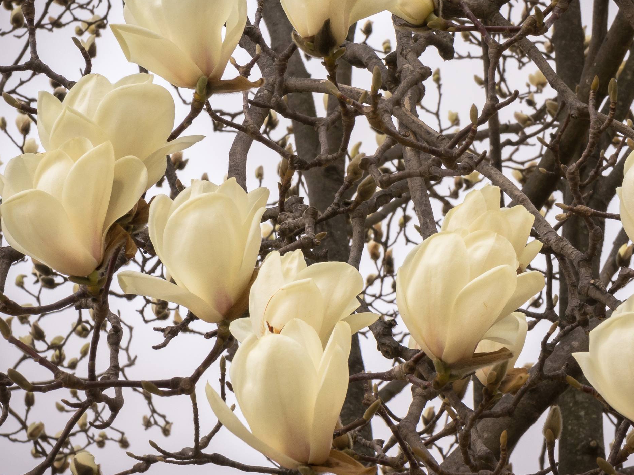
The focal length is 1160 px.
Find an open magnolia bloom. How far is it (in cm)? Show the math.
Location: (115, 119)
Edge pixels: (37, 105), (201, 136)
Size in pixels = √((201 − 37)² + (136 − 105)²) = 167 px
Real size ≈ 9.7 cm
Depth = focal length × real size / size in pixels = 1160 × 9.7 / 167 = 67.4 cm
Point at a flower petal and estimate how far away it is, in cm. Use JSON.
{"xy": [198, 6], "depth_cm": 73.2}
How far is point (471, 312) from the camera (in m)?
0.65
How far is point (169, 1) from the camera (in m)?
0.73
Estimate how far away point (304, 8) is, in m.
0.80
